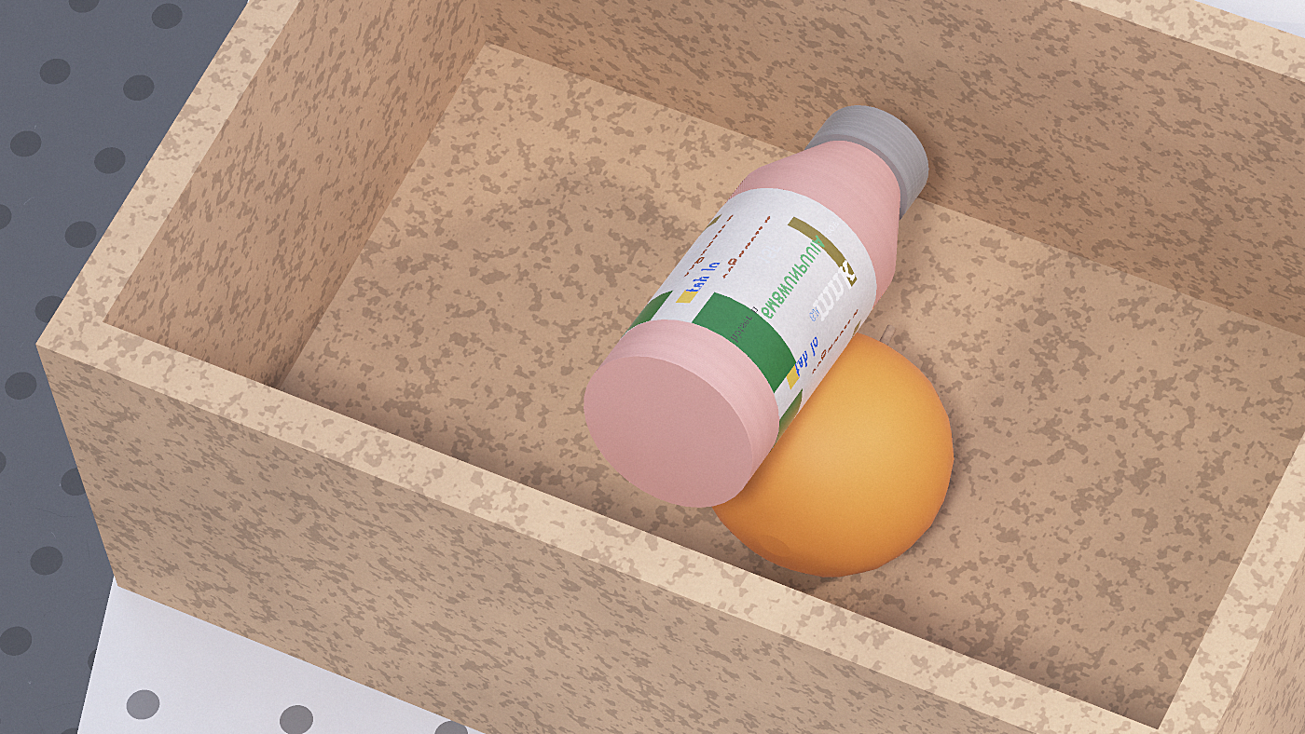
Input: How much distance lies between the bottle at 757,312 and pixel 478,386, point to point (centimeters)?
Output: 15 centimeters.
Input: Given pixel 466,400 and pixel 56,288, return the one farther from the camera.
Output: Pixel 56,288.
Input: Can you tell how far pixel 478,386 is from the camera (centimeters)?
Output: 148 centimeters.
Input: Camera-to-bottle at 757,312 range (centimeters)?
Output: 135 centimeters.
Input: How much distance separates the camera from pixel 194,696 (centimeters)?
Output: 144 centimeters.
